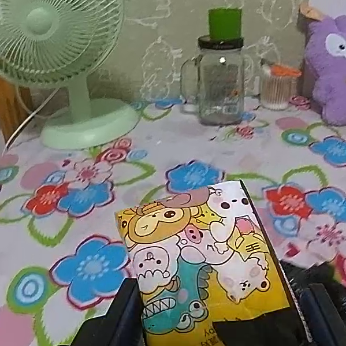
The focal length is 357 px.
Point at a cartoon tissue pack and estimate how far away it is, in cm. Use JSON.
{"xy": [212, 283], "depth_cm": 10.4}
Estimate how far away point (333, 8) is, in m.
0.604
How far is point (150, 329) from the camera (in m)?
0.095
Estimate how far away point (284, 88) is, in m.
0.613
